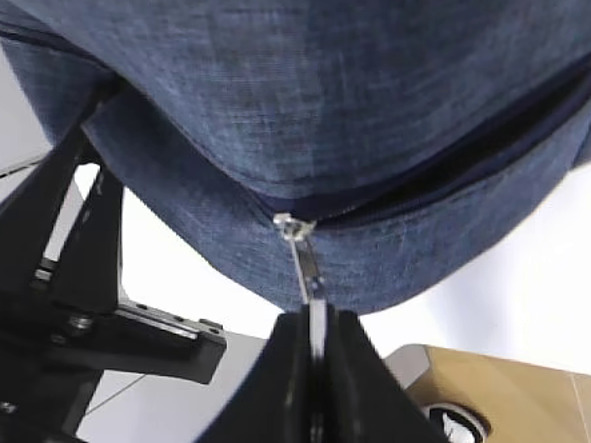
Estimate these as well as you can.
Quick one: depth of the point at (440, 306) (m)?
Somewhere near 0.426 m.

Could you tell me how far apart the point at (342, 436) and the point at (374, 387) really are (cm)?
I get 1.2 cm.

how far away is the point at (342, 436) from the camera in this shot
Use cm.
That's 7.9 cm.

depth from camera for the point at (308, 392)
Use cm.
Approximately 9.7 cm.

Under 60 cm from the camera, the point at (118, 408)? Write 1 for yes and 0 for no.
0

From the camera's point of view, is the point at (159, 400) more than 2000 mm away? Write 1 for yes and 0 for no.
0

